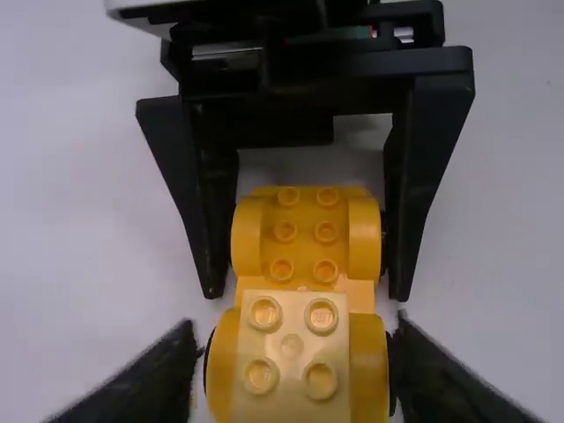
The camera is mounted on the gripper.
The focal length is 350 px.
distance camera to pixel x=443, y=64: 4.2 in
distance camera to pixel x=73, y=71: 9.5 in
distance camera to pixel x=420, y=46: 4.6 in
distance camera to pixel x=171, y=173: 5.0 in
distance camera to pixel x=486, y=259: 5.7 in
